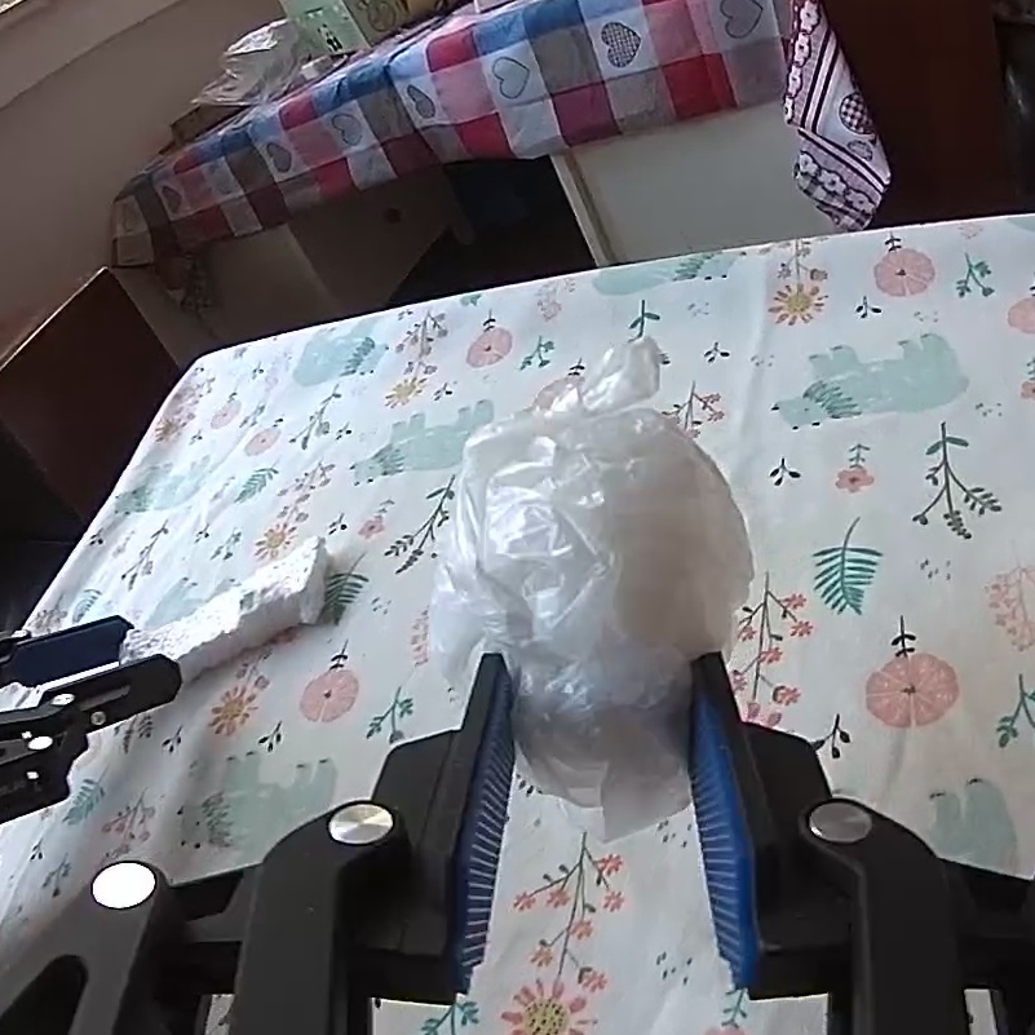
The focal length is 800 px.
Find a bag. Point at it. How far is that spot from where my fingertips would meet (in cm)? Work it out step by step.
Where the fingertips would meet: pixel (604, 689), depth ≈ 12.9 cm
Bag: pixel (582, 574), depth ≈ 10.7 cm
Forward = object depth − fingertip depth = 10.7 − 12.9 = -2.2 cm
Right of the fingertips ≈ -0.3 cm
Down from the fingertips ≈ -2.2 cm
Total distance = √(forward² + right² + down²) = √((-2.2)² + (-0.3)² + (-2.2)²) = 3.1 cm
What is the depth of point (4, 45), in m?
1.004
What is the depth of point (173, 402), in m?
0.451
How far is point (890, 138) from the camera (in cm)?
79.4
